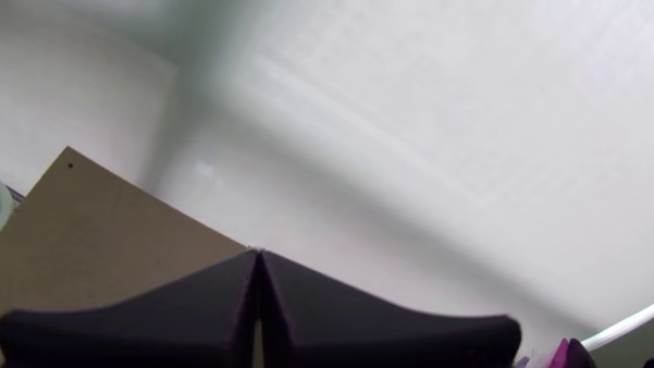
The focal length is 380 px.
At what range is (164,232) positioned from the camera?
465mm

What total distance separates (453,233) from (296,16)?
40.8cm

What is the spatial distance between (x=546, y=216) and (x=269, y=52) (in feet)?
1.591

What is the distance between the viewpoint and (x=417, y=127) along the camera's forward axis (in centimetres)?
44.7

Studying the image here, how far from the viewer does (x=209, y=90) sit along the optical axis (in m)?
0.432

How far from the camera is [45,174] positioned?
1.288ft

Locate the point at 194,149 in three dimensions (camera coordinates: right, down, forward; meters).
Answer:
(-0.186, -0.048, 0.502)

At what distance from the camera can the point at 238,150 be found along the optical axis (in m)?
0.500

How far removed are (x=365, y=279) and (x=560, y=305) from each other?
51.1cm

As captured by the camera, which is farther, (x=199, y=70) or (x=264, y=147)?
(x=264, y=147)

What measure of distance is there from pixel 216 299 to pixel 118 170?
0.572m

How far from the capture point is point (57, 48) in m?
0.377

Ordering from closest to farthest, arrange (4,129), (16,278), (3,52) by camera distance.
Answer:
1. (16,278)
2. (3,52)
3. (4,129)

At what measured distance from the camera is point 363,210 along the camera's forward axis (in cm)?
55.9

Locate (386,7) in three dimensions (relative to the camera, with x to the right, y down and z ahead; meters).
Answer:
(0.065, -0.173, 0.342)

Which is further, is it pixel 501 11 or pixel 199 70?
pixel 199 70

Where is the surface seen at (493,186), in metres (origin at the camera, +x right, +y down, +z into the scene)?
(0.240, 0.006, 0.502)

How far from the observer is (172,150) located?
0.506 meters

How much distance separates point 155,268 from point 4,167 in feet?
1.582

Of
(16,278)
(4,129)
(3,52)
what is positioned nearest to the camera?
(16,278)

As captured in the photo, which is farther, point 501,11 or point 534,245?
point 534,245

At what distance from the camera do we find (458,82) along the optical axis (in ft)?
1.292

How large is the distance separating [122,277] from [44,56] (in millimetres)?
324
